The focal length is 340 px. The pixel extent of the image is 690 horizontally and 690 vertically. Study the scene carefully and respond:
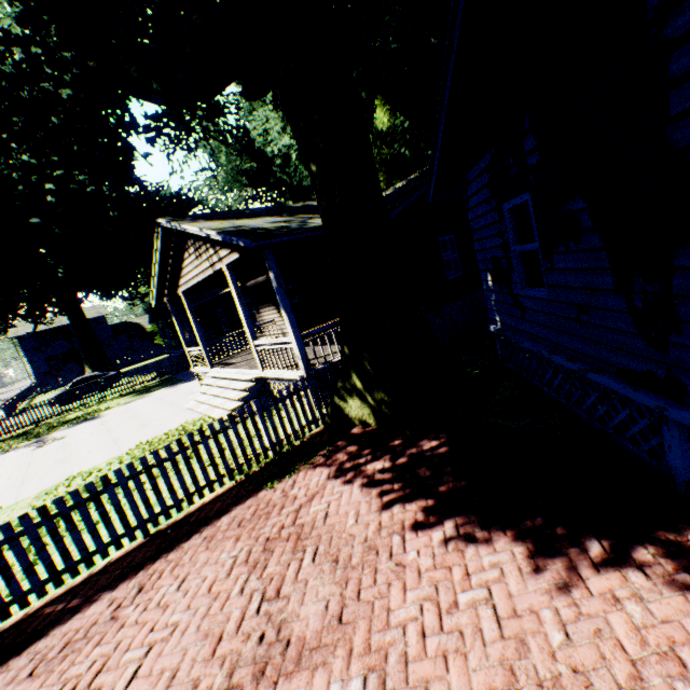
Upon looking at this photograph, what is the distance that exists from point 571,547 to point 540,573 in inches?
17.8

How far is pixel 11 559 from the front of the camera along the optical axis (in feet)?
20.7

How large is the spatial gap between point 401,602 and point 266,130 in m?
52.5

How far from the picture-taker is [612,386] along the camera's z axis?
4.09 m

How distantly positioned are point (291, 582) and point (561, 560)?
284cm

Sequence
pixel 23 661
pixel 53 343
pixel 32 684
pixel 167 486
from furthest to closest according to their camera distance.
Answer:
1. pixel 53 343
2. pixel 167 486
3. pixel 23 661
4. pixel 32 684

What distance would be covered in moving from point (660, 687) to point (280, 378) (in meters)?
9.06

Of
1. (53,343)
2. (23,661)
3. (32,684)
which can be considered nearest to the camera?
(32,684)

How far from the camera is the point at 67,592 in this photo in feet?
16.2

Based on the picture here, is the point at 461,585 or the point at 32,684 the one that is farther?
the point at 32,684

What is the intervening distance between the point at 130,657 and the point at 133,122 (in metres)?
7.75

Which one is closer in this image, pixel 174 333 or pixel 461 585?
pixel 461 585

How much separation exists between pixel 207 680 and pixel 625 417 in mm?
5394

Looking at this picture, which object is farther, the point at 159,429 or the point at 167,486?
the point at 159,429

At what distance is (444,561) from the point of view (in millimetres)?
3646

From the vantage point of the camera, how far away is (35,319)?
3797 cm

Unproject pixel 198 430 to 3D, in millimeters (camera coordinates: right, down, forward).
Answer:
(-2650, 1555, 6258)

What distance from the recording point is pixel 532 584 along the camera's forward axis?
10.3 ft

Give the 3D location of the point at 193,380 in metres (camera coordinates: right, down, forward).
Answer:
(-8.88, 2.06, 20.23)

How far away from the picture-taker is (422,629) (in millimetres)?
3051

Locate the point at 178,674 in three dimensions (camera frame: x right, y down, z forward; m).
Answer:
(-1.59, 3.14, 3.29)

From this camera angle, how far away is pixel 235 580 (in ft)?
13.9

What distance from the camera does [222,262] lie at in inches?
406
